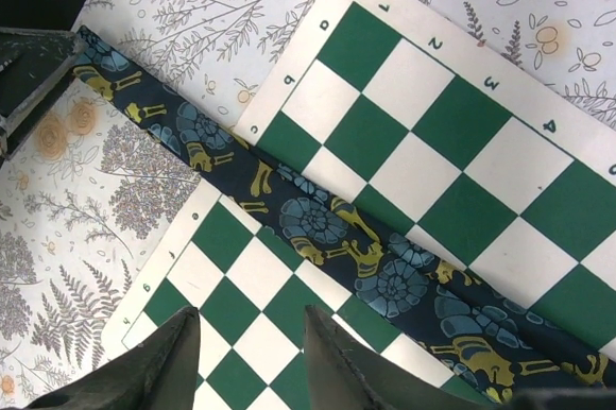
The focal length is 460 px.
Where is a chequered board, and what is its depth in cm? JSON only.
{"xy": [393, 110], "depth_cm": 26.4}
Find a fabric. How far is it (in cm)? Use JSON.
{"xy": [403, 280], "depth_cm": 26.0}
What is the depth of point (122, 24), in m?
0.34
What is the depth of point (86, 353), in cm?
39.9
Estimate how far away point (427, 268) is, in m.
0.26
